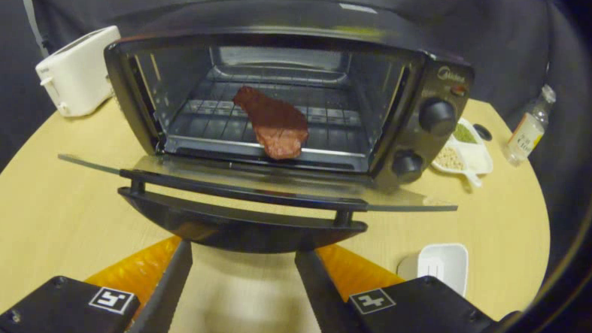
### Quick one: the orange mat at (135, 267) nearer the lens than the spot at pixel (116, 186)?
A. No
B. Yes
B

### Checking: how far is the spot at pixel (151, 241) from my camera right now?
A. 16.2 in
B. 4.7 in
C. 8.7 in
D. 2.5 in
C

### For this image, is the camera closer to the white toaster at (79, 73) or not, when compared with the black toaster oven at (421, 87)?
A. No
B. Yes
A

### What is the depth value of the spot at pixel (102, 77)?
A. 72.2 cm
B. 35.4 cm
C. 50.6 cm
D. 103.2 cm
B

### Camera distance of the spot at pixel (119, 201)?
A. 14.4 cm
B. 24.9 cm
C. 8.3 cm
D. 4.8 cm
B

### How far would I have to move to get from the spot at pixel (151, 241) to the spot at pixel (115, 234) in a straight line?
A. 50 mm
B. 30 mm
A

